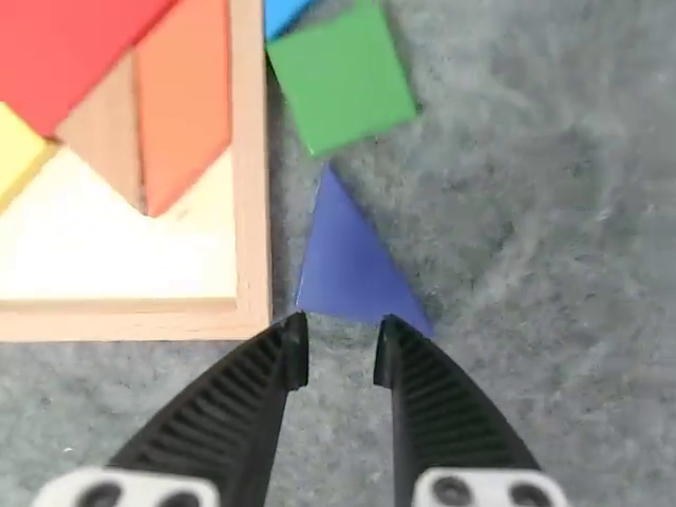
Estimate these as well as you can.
depth of the tray seen at [250, 158] ... 14.4 centimeters.
depth of the spot at pixel [74, 379] ... 16.9 centimeters.
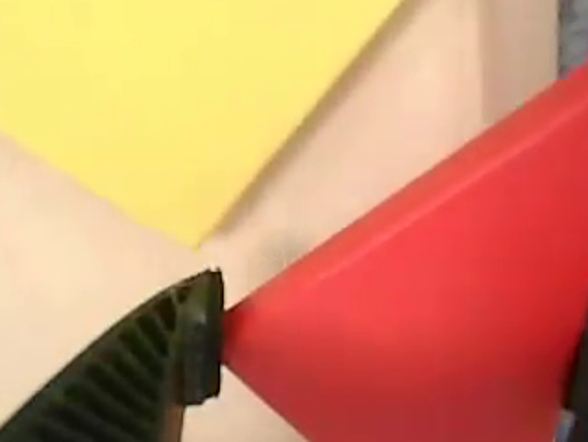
depth of the yellow triangle seen at [152, 58] ... 12.8 centimeters.
depth of the spot at pixel [426, 47] ... 13.7 centimeters.
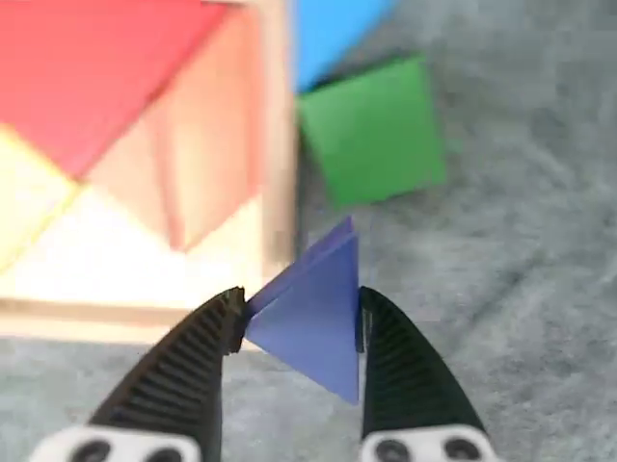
depth of the green square seen at [374, 131] ... 12.4 centimeters.
depth of the spot at pixel [227, 274] ... 15.5 centimeters.
